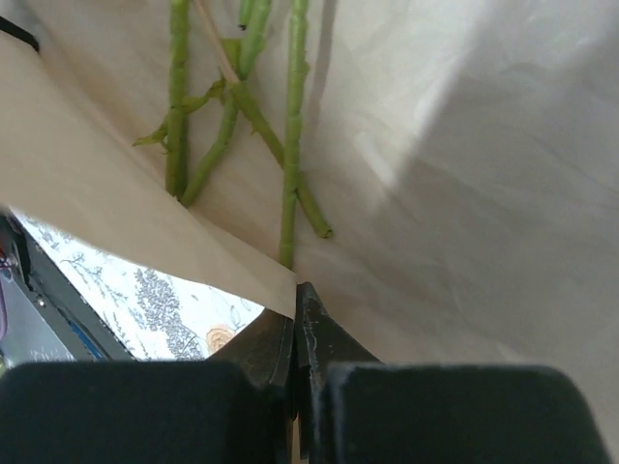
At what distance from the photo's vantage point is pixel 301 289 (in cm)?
12.7

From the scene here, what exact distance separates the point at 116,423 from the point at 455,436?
0.080 feet

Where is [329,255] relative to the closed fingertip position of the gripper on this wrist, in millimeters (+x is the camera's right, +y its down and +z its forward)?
(11, -11, 3)

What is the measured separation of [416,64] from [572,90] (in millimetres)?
36

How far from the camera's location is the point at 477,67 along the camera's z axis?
3.97 inches

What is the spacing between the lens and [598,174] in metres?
0.09

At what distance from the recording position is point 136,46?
0.18 metres

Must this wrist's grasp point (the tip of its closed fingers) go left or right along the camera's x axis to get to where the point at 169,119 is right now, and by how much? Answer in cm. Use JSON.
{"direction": "left", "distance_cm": 5.3}

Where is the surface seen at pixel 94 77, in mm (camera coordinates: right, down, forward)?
(-105, -75, 201)

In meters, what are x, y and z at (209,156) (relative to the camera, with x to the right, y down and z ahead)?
(-0.040, -0.030, 0.167)

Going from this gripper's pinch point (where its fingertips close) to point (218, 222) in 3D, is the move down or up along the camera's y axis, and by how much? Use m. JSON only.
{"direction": "up", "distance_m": 0.024}

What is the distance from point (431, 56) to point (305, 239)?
7.6 centimetres

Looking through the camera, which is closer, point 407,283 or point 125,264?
point 407,283

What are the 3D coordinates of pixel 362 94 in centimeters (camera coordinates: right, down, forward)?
(1.5, -4.0, 12.2)

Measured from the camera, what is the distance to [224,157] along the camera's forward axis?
167 millimetres

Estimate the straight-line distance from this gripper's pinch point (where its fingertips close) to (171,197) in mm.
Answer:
67

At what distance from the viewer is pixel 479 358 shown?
130mm

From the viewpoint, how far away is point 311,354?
8.0 centimetres

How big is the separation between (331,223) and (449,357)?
0.193 ft

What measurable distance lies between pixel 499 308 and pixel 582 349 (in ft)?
0.07

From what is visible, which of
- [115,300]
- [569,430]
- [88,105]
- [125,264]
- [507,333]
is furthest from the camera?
[115,300]

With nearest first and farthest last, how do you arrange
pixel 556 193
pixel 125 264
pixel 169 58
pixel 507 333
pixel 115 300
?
pixel 556 193, pixel 507 333, pixel 169 58, pixel 125 264, pixel 115 300

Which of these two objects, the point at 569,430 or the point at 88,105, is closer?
the point at 569,430

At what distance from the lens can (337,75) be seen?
4.89 inches

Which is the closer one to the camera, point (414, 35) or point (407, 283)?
point (414, 35)

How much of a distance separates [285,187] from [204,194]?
49 mm

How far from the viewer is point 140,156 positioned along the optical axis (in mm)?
190
